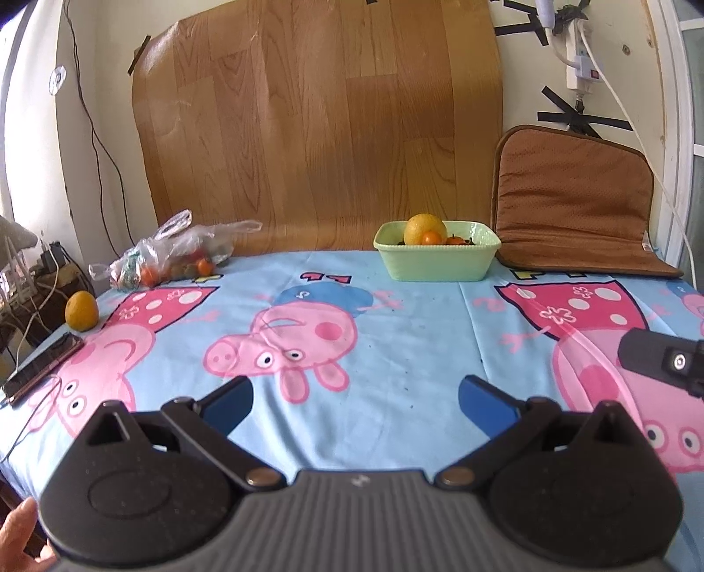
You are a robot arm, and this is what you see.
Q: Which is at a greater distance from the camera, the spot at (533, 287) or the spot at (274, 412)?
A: spot at (533, 287)
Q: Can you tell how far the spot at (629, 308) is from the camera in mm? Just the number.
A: 306
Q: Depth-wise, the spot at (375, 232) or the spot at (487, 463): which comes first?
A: spot at (487, 463)
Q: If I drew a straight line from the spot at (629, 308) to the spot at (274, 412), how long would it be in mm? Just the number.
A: 415
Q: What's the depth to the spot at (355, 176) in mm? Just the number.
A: 557
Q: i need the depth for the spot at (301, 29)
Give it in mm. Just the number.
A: 422
